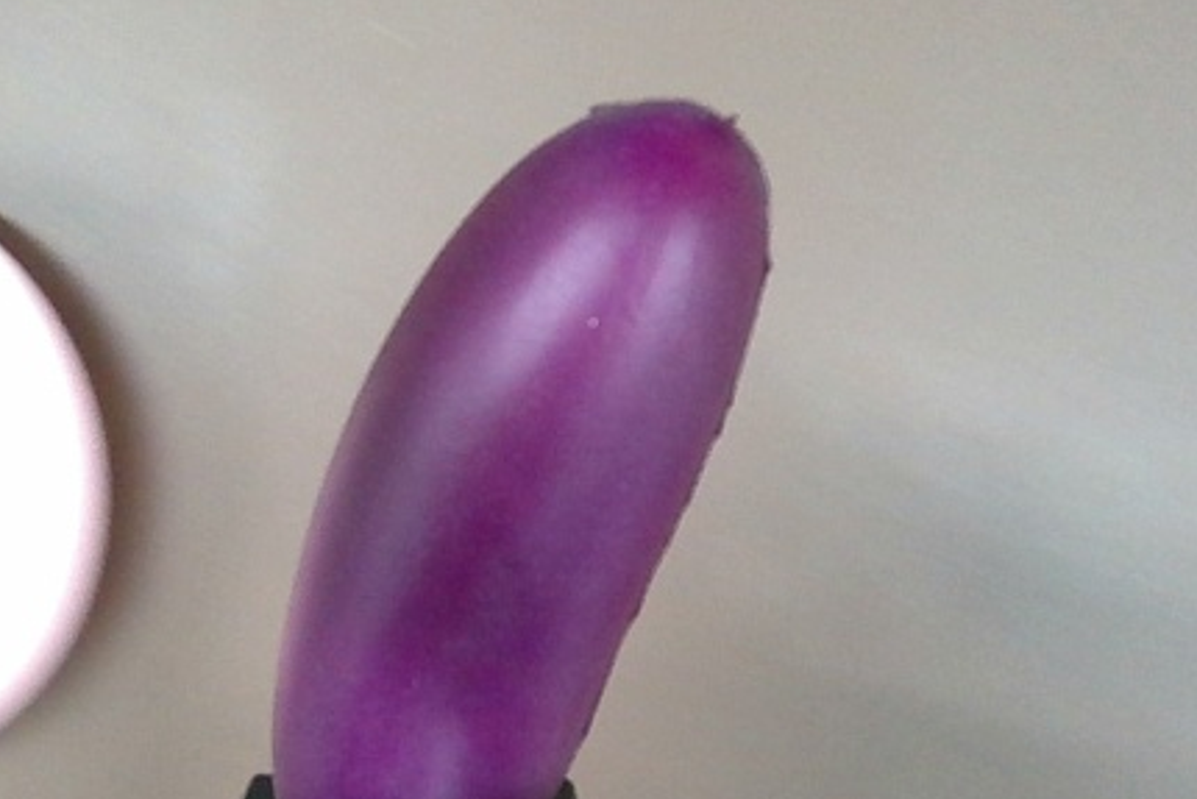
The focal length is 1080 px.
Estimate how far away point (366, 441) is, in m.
0.104
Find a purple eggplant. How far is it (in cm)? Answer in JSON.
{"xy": [544, 399], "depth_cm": 9.3}
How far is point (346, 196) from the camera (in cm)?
34.0
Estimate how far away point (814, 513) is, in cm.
34.7
